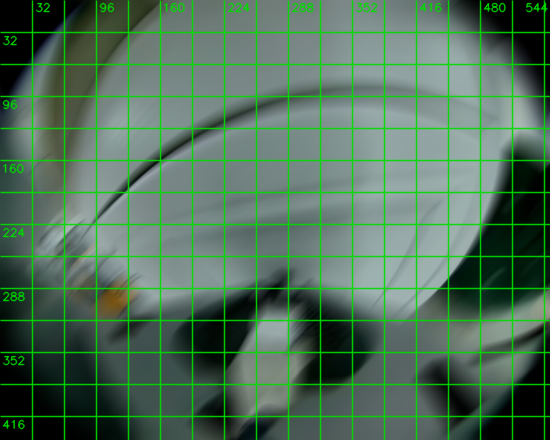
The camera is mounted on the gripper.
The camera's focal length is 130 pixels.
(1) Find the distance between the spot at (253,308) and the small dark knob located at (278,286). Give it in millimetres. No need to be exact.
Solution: 28 mm
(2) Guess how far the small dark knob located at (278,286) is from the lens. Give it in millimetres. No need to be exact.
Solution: 110 mm
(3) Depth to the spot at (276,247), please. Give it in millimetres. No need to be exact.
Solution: 83 mm
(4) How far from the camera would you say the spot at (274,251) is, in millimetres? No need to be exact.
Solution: 86 mm
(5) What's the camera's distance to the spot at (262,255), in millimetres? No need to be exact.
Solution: 89 mm
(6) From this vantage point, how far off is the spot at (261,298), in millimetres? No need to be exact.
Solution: 97 mm
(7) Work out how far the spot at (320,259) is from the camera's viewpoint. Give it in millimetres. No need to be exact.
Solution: 87 mm
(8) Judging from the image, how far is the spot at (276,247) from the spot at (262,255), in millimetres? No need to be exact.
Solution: 13 mm
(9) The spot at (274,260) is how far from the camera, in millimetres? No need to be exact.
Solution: 91 mm
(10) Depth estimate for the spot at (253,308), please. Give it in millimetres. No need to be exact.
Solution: 98 mm
